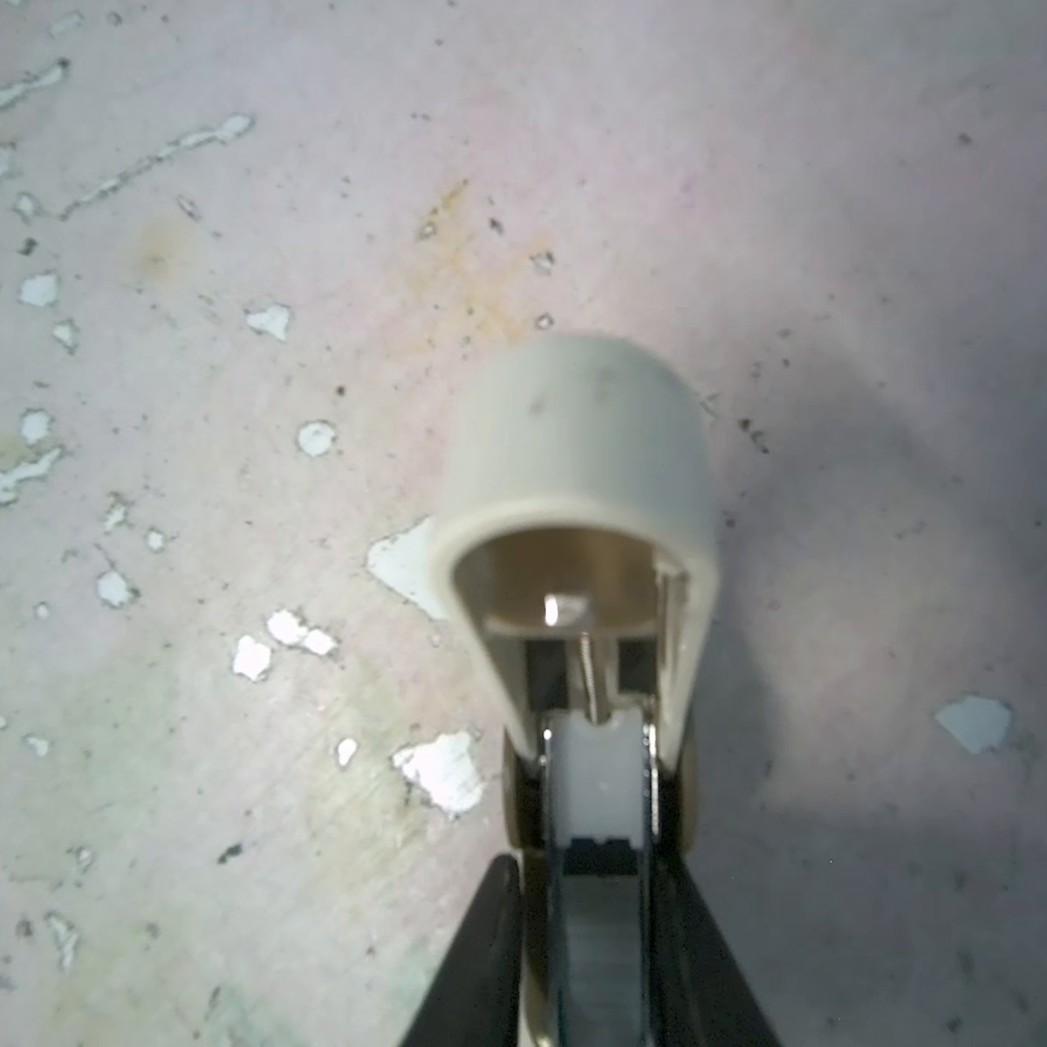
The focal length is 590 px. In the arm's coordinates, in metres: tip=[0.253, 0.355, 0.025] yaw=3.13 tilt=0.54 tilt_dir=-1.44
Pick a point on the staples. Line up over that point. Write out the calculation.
Staples: at (600, 952)
Spot straight below the gripper: (568, 885)
Gap right in the image ~ 0.006 m
Gap up in the image ~ -0.005 m
Image right, in the arm's axes = (cos(yaw), sin(yaw)) = (cos(3.13), sin(3.13)) = (-1.000, 0.012)
Image up, in the arm's axes = (-sin(yaw), cos(yaw)) = (-0.012, -1.000)
Move = gap right * image right + gap up * image up = 0.006 * (-1.000, 0.012) + (-0.005) * (-0.012, -1.000) = (-0.006, 0.005) m
Target = tip + move = (0.253, 0.355) + (-0.006, 0.005) = (0.247, 0.360) m
Length of the move = sqrt((-0.006)**2 + 0.005**2) = 0.008 m
Already lined up (within 0.02 m)? 0.008 < 0.02, so yes
